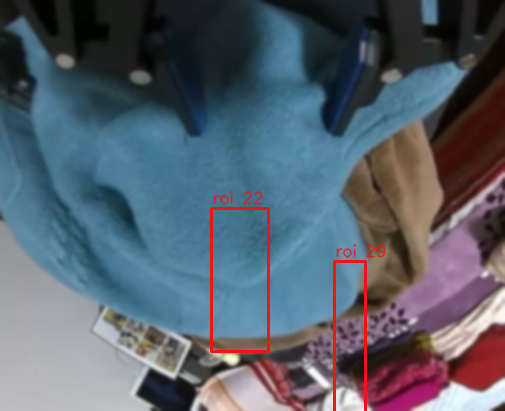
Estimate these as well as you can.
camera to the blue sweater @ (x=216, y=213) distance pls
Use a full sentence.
Looking through the camera, the blue sweater @ (x=216, y=213) is about 115 mm away.
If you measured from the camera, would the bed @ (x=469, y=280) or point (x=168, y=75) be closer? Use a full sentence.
Comparing the bed @ (x=469, y=280) and point (x=168, y=75), the smaller distance from the camera belongs to point (x=168, y=75).
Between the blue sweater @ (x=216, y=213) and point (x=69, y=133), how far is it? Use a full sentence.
The estimated distance from the blue sweater @ (x=216, y=213) to point (x=69, y=133) is 87 mm.
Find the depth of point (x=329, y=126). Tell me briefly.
The distance between the lens and point (x=329, y=126) is 100 mm.
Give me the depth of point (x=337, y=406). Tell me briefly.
The z-distance from the camera to point (x=337, y=406) is 859 mm.
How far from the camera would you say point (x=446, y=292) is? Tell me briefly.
From the lens, point (x=446, y=292) is about 566 mm away.
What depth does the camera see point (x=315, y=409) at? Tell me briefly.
The picture puts point (x=315, y=409) at a depth of 903 mm.
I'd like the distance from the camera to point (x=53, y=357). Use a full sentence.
From the viewpoint of this photo, point (x=53, y=357) is 682 mm away.
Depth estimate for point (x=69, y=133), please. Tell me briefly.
The z-distance from the camera to point (x=69, y=133) is 113 mm.
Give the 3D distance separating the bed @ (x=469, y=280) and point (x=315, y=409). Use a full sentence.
Measured in 3D, the distance from the bed @ (x=469, y=280) to point (x=315, y=409) is 820 mm.
